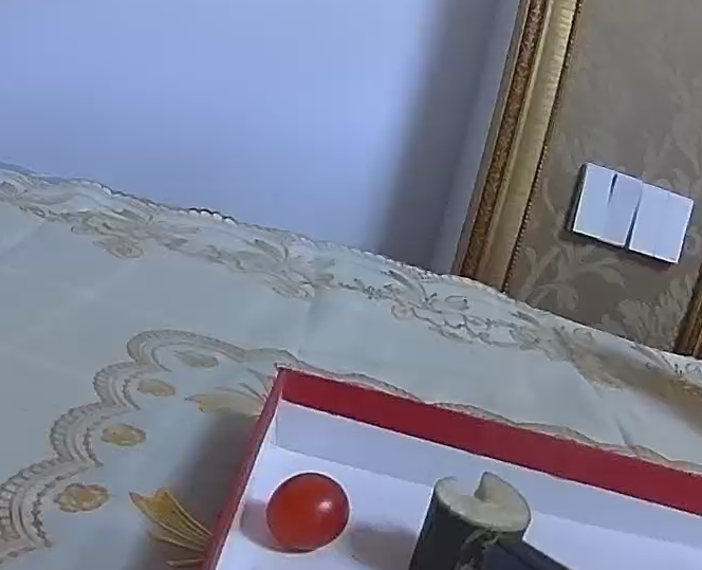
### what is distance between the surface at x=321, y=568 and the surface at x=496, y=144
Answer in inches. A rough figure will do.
29 inches

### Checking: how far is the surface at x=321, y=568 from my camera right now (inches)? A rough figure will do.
10 inches

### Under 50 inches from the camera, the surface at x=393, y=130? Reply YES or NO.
YES

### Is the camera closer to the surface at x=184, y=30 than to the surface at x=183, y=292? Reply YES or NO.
NO

